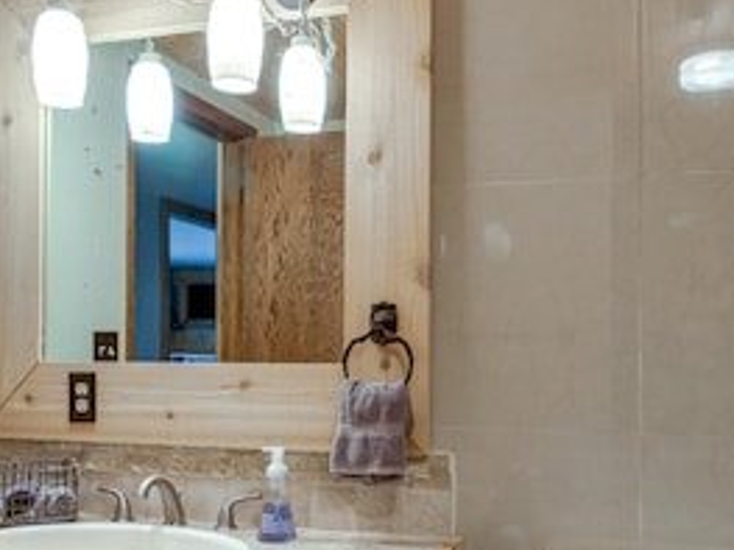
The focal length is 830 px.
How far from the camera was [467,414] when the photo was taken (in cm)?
154

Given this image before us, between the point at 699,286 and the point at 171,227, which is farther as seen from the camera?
the point at 171,227

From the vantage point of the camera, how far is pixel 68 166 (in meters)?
1.90

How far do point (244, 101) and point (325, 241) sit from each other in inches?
13.5

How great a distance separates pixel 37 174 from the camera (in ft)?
6.22

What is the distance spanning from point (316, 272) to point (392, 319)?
201 millimetres

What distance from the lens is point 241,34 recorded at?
1.55m

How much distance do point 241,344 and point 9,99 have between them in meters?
0.79

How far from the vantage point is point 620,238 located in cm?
147

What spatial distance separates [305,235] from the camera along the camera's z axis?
1676mm

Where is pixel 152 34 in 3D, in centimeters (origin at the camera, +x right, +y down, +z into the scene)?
(-46, -52, 184)

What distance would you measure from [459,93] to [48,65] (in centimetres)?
83

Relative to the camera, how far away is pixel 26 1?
1.91 m

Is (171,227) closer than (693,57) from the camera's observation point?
No

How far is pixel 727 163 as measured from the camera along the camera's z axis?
1420mm

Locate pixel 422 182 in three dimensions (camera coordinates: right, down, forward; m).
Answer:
(0.11, -0.17, 1.57)

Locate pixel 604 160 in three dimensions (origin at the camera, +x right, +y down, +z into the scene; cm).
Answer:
(43, -20, 149)

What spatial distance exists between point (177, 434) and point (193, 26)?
87cm

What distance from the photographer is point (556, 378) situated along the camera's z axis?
1489 mm

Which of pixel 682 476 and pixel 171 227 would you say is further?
pixel 171 227

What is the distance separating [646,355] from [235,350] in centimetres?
81
